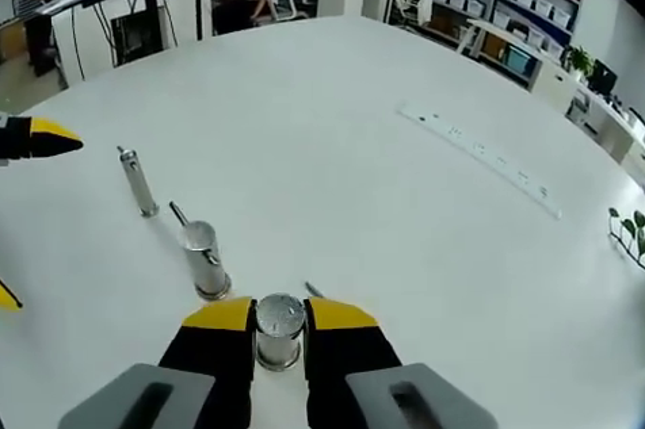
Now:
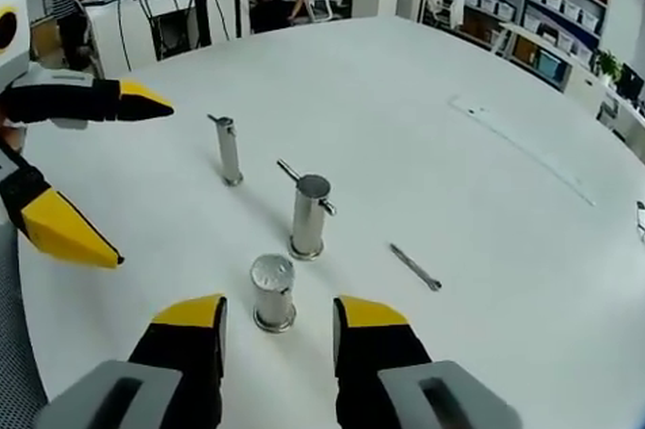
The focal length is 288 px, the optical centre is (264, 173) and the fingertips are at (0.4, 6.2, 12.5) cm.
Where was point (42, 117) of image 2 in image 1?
out of view
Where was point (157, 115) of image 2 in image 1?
[70, 149]
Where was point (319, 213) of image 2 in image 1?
[205, 262]
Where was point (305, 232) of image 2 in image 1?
[204, 276]
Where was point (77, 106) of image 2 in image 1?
out of view
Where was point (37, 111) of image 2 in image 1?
out of view
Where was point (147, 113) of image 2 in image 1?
[59, 148]
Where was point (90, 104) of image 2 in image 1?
[6, 144]
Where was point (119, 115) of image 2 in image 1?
[33, 152]
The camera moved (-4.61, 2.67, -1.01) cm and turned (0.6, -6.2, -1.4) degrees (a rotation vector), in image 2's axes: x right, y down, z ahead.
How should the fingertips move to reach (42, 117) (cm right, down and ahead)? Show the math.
Match in image 1: out of view, so can't triangulate
Depth by eye: about 16.3 cm
Right of the camera: about -16.3 cm
Down from the camera: about -4.1 cm
Offset = (right, down, depth) - fingertips = (-16.3, -4.1, 16.3) - (0.4, 6.2, 12.5) = (-16.7, -10.3, 3.8) cm
If I closed now, would that point be between the fingertips? no
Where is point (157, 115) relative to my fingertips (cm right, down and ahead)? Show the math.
Match in image 1: (70, 149)
Lens distortion: too large to triangulate
Depth by eye: about 21.4 cm
Right of the camera: about -8.4 cm
Down from the camera: about -4.5 cm
Offset = (right, down, depth) - fingertips = (-8.4, -4.5, 21.4) - (0.4, 6.2, 12.5) = (-8.8, -10.7, 8.9) cm
If I closed now, would that point be between the fingertips? no
